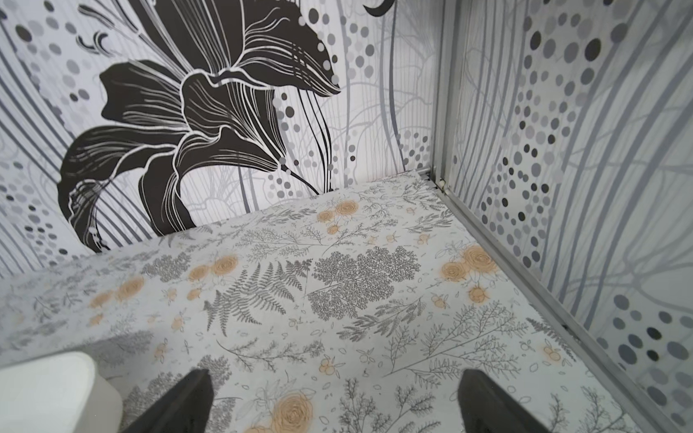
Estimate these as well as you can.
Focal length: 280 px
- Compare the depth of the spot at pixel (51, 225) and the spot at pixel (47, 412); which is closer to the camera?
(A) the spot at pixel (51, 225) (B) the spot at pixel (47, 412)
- (B)
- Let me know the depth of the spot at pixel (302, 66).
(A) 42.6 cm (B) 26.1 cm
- (A)
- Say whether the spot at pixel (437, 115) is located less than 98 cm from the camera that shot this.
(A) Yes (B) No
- (A)
